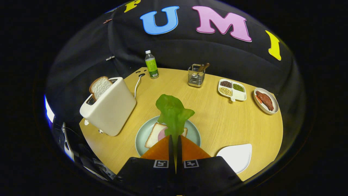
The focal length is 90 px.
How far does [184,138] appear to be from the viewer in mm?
128

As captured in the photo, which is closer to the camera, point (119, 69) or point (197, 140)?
point (197, 140)

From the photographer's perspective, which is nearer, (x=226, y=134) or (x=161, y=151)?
(x=161, y=151)

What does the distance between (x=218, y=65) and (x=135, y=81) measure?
595mm

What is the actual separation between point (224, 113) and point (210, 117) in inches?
2.56

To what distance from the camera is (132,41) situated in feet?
1.860

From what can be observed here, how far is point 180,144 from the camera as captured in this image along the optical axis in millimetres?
109

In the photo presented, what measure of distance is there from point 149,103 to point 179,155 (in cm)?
33.7

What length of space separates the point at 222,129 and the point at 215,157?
0.243 meters

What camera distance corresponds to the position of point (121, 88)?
27.5cm

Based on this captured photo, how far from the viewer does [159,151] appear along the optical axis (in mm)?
90

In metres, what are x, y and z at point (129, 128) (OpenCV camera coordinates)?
(-0.177, 0.117, 0.292)

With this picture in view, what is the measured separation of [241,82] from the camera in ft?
1.548

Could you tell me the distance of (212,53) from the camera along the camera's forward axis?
471 mm

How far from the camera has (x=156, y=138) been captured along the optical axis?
0.237 meters

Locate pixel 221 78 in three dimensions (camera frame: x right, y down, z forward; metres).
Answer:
(0.300, -0.181, 0.526)

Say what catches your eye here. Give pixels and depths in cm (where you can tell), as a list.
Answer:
- wire utensil holder [196, 75]
- cream toaster [110, 107]: 23.2 cm
- empty white tray [236, 158]: 17.2 cm
- table [217, 122]: 29.2 cm
- leafy greens [174, 115]
- pale green plate [141, 136]: 24.9 cm

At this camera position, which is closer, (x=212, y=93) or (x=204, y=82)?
(x=212, y=93)
